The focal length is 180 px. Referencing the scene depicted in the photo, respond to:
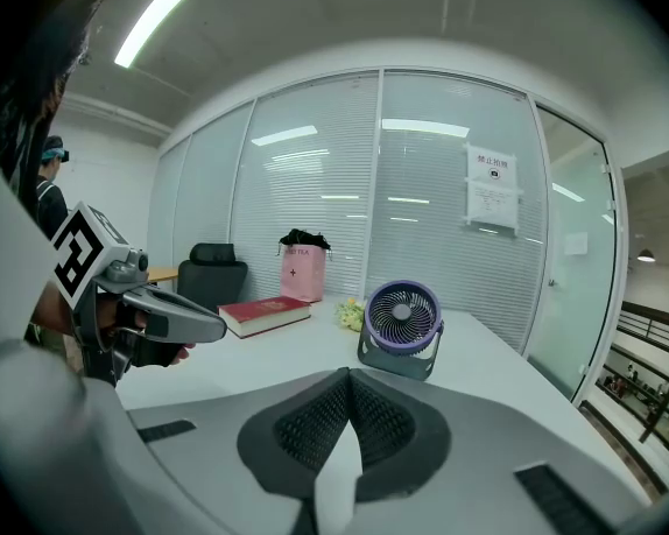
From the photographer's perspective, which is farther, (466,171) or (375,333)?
(466,171)

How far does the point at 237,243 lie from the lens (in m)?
1.317

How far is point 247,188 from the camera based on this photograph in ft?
4.172

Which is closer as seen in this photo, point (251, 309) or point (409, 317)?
point (409, 317)

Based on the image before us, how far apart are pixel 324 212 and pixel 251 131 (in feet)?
3.598

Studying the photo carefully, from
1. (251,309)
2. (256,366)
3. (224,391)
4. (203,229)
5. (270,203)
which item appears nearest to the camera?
(224,391)

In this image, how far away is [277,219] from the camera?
1.181m

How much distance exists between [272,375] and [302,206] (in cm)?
102.1

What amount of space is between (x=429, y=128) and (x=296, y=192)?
0.930 m

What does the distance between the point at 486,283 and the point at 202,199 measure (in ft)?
7.780

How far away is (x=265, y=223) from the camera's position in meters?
1.219

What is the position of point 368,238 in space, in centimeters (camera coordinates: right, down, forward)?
(19.0, -16.4, 96.7)

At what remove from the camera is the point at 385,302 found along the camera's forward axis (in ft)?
1.191

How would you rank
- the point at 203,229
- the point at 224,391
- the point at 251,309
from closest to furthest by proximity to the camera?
the point at 224,391 → the point at 251,309 → the point at 203,229

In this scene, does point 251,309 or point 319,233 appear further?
point 319,233

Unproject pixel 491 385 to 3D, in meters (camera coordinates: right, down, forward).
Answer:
(0.333, 0.247, 0.242)

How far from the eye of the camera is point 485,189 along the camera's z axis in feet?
2.441

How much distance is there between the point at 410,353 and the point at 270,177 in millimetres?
1364

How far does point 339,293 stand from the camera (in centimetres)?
104.4

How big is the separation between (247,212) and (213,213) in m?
0.447

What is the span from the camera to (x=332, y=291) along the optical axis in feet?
3.474

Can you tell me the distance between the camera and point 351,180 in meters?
1.006

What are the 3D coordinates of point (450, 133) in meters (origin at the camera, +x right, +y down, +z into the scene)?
(0.671, -0.826, 0.800)
